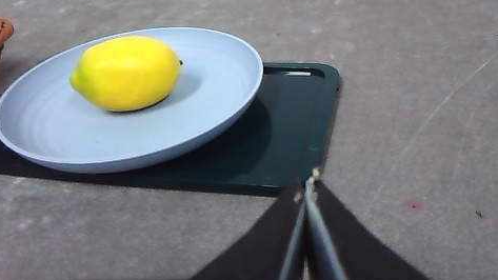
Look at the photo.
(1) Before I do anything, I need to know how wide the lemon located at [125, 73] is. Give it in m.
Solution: That'd be about 0.054 metres.
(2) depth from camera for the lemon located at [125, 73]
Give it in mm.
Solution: The depth is 340 millimetres.
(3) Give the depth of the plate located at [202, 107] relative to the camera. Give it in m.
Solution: I'd estimate 0.373 metres.
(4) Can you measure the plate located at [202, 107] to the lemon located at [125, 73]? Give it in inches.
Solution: Close to 2.5 inches.
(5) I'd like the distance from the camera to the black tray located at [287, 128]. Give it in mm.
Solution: 352 millimetres or so.
